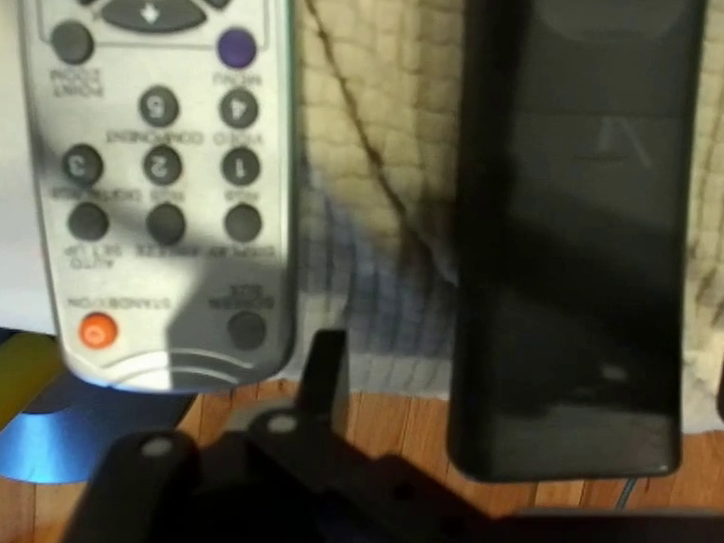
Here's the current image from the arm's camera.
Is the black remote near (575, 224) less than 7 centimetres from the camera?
no
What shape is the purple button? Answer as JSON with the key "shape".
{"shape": "round"}
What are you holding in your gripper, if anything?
I don't appear to be holding anything.
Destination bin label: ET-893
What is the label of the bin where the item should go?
ET-893
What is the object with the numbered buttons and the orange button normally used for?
Controlling a projector or screen
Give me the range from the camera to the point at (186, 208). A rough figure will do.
14 centimetres or so.
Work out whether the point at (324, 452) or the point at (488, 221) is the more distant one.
The more distant is the point at (488, 221).
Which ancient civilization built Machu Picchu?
The Inca
